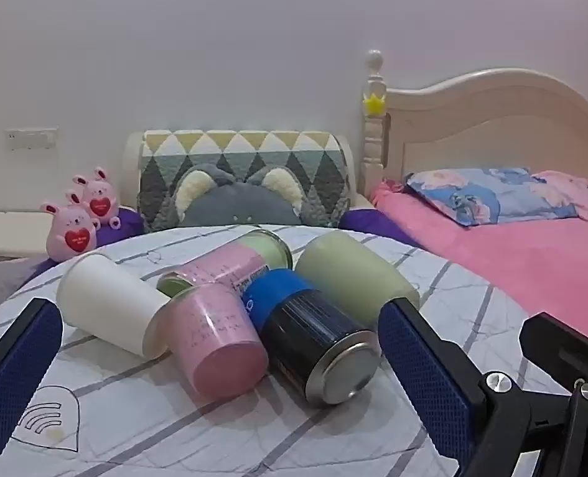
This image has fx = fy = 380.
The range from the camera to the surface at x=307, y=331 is 25 cm.
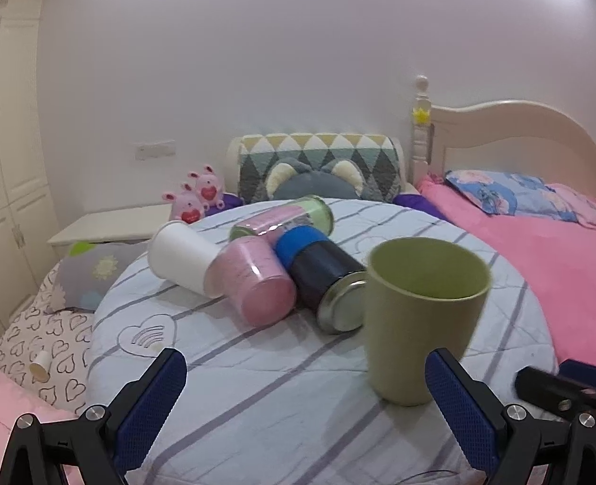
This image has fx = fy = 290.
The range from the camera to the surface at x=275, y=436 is 16 cm.
